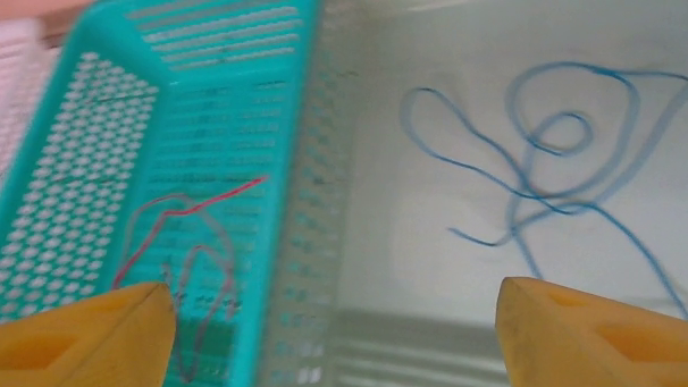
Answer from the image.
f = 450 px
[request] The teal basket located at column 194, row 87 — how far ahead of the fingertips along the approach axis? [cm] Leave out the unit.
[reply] 37.1
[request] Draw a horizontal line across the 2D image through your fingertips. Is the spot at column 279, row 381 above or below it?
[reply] below
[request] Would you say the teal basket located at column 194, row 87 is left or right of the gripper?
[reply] left
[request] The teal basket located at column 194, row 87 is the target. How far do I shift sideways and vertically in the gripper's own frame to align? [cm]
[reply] left by 13.8; down by 8.8
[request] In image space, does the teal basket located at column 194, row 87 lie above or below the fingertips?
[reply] above
